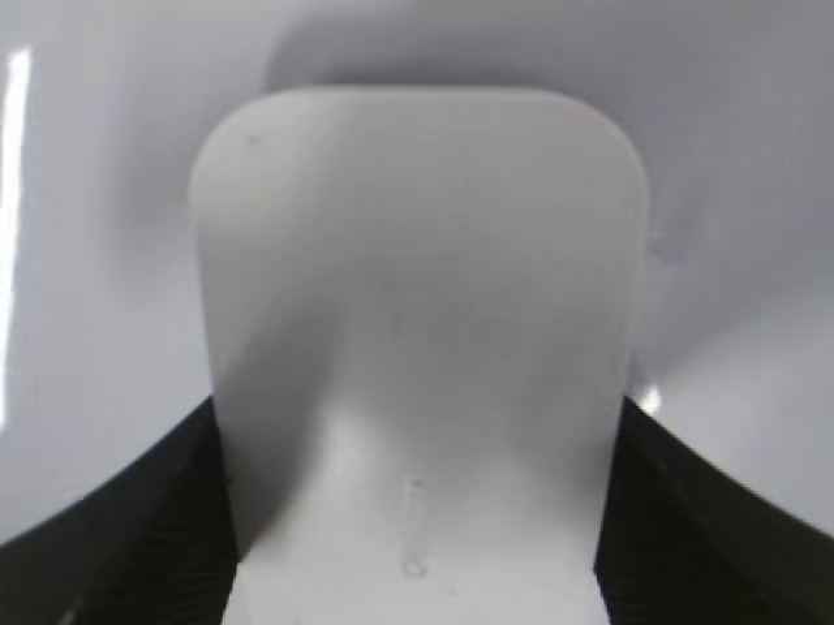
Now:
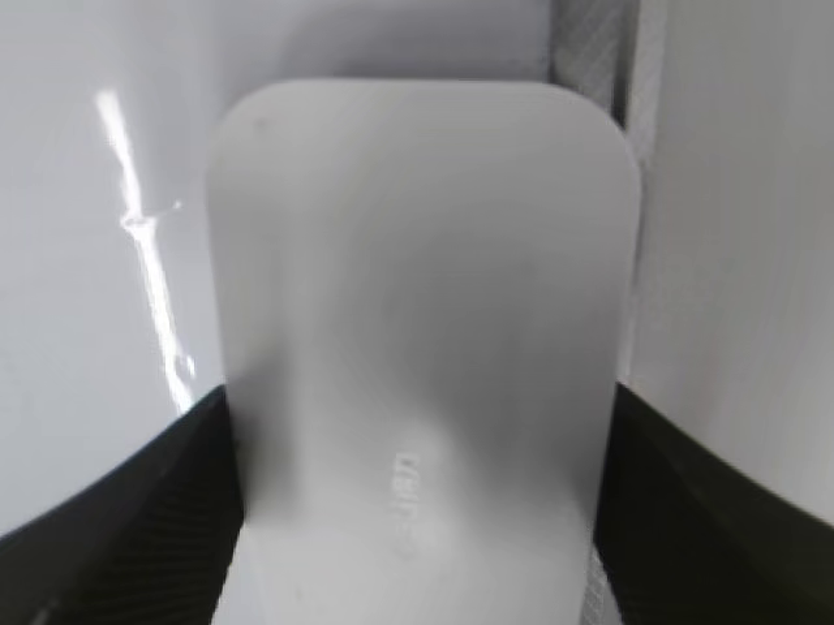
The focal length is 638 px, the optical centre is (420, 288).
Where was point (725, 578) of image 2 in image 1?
on the gripper
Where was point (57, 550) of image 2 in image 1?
on the gripper
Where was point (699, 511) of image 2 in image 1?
on the gripper
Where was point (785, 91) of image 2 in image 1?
out of view
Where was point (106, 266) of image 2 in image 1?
out of view
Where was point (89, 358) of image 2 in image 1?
out of view
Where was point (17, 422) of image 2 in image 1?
out of view
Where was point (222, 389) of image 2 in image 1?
on the gripper
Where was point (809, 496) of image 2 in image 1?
out of view
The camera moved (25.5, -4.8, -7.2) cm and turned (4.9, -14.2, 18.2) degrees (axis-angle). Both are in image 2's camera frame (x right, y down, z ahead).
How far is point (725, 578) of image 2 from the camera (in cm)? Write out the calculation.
Match in image 1: it moves with the camera, so can't triangulate
Depth: about 6.8 cm
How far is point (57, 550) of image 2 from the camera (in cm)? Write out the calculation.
Match in image 1: it moves with the camera, so can't triangulate
Depth: about 7.0 cm
